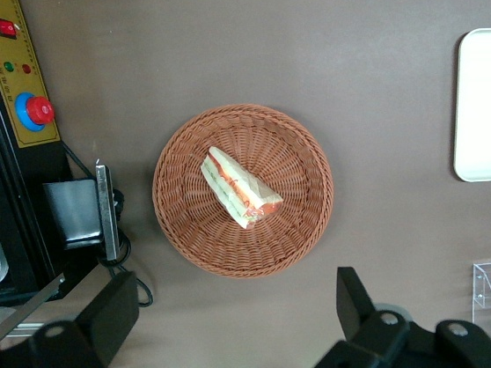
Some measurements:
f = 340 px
Side to side, the width of the round reddish-brown wicker basket is about 291 mm.
In camera coordinates, the round reddish-brown wicker basket has a depth of 579 mm.
